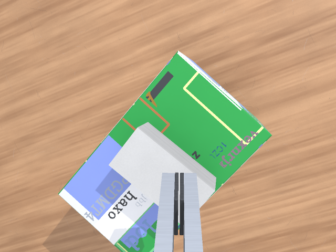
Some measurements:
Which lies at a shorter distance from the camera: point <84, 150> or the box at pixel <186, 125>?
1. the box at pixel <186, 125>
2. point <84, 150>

1. the box at pixel <186, 125>

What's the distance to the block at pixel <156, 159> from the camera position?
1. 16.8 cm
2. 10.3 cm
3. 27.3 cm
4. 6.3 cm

1. 16.8 cm

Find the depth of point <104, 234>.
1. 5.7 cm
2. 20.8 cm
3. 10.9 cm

2. 20.8 cm

